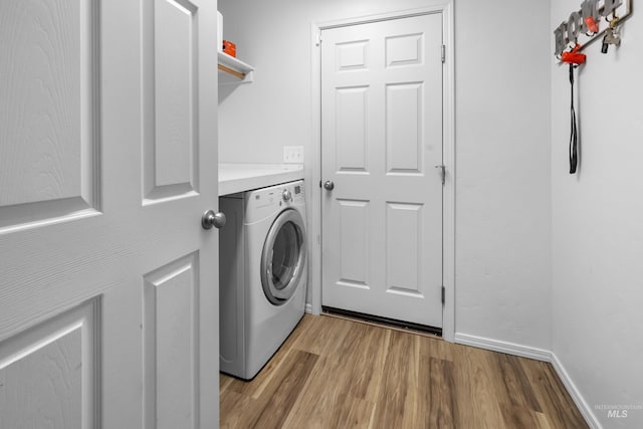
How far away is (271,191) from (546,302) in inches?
62.8

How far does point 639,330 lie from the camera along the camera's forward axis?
1098 millimetres

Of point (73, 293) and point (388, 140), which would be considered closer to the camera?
point (73, 293)

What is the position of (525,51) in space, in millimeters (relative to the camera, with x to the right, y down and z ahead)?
(1084, -863, 1844)

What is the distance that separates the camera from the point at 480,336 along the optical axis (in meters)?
2.03

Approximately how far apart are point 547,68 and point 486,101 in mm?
315

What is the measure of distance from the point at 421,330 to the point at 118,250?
1921 millimetres

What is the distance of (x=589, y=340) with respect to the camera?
1.42 m

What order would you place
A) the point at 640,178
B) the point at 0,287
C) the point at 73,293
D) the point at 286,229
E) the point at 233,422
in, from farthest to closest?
the point at 286,229
the point at 233,422
the point at 640,178
the point at 73,293
the point at 0,287

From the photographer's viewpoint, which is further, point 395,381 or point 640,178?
point 395,381

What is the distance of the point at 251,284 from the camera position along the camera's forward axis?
1.65 metres

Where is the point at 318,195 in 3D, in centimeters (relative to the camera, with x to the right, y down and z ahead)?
(-2, -13, 235)

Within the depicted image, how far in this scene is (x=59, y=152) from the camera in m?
0.60

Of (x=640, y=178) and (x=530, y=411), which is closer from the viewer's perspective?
(x=640, y=178)

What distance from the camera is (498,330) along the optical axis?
1.99 meters

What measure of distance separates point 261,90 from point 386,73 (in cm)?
88

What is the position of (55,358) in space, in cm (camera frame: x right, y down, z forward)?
(-46, 25, 61)

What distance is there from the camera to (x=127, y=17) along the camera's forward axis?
28.3 inches

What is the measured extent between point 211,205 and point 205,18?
1.73ft

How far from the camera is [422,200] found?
6.95ft

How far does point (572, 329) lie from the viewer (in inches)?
62.6

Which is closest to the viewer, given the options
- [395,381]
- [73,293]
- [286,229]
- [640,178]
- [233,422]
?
[73,293]

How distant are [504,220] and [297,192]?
120 cm
